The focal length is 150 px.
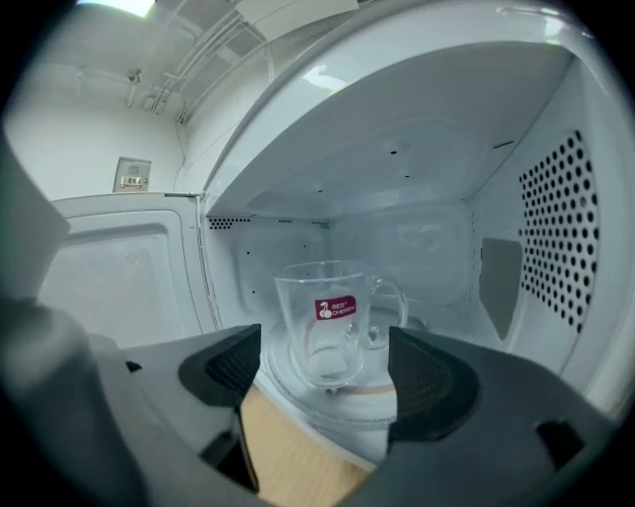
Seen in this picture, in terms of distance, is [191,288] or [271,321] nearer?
[191,288]

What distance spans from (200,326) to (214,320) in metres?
0.021

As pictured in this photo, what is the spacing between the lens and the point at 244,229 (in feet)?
0.704

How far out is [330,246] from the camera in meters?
0.360

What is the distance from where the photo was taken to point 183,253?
0.515 ft

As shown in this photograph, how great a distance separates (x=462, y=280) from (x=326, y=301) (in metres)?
0.253

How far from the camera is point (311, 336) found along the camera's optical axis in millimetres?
103

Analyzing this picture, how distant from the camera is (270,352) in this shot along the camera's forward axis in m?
0.164

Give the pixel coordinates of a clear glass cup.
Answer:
[328, 320]

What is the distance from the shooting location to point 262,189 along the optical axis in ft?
0.371

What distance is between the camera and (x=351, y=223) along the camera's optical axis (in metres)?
0.322

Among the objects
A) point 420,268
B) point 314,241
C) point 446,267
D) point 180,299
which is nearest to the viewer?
point 180,299

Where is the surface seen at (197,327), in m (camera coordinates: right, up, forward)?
(-0.162, -0.100, 0.165)

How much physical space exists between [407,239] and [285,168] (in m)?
0.250

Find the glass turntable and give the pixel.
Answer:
[297, 398]

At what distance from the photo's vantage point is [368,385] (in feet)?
0.351

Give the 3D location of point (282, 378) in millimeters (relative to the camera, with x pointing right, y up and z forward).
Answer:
(-36, -125, 125)

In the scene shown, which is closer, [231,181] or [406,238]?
[231,181]

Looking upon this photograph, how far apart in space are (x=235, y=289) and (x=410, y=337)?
216 millimetres
